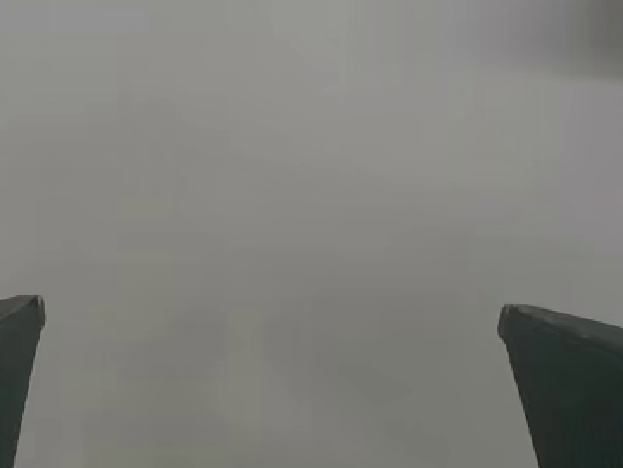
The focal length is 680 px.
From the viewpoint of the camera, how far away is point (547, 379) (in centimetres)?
8.8

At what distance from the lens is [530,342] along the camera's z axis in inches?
3.63

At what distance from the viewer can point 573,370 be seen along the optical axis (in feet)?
0.268

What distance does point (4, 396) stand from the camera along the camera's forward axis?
3.08 inches

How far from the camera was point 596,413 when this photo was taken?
78 mm

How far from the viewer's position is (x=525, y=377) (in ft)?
0.311
